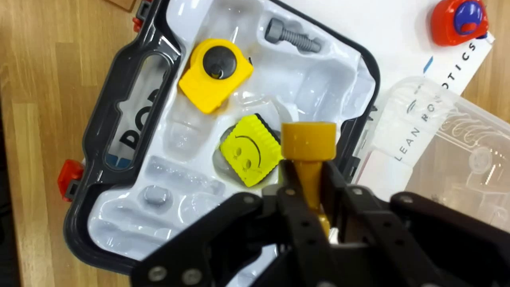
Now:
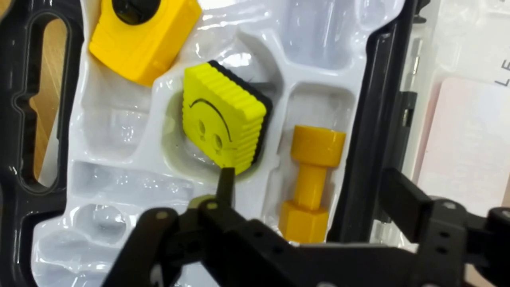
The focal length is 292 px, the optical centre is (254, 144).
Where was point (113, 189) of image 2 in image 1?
[168, 178]
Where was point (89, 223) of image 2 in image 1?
[142, 198]
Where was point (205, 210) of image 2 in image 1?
on the gripper
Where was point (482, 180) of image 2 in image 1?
hidden
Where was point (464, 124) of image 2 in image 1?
[375, 178]
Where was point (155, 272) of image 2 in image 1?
on the gripper
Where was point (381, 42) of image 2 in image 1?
[347, 126]
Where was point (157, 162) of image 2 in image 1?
[204, 166]
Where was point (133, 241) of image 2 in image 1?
on the gripper
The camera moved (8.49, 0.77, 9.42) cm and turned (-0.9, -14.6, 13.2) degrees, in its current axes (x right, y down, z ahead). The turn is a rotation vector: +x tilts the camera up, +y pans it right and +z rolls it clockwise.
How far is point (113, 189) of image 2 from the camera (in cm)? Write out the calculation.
Same point in image 1: (168, 178)
Lens distortion: small
With the camera's turn undone = (168, 178) rotated by (0.9, 14.6, -13.2) degrees = (253, 182)
Parallax in x = 253 − 113 = 140 px
Pixels from centre = 253 − 254 = -1 px
Depth = (focal length × move right − pixels from centre × move ahead) / parallax = (292 × 8.49 − (-1) × 9.42) / 140 = (2479.08 − (-9.42)) / 140 = 2488.5 / 140 = 17.8 cm
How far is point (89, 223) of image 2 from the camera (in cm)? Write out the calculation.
Same point in image 1: (142, 198)
Lens distortion: small
With the camera's turn undone = (142, 198) rotated by (0.9, 14.6, -13.2) degrees = (234, 205)
Parallax in x = 234 − 89 = 145 px
Pixels from centre = 234 − 254 = -20 px
Depth = (focal length × move right − pixels from centre × move ahead) / parallax = (292 × 8.49 − (-20) × 9.42) / 145 = (2479.08 − (-188.4)) / 145 = 2667.48 / 145 = 18.4 cm
